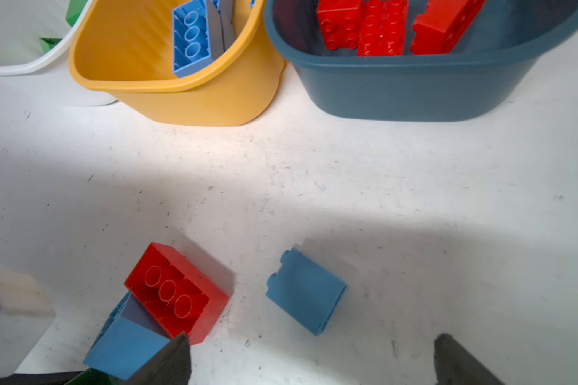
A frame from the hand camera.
will need to grip the blue brick located at (x=305, y=289), how wide is it -> 0.039 meters
Which of the yellow container and the blue brick located at (x=305, y=289) is at the greater distance from the camera? -> the yellow container
depth from camera for the long blue lego located at (x=196, y=16) -> 0.203 meters
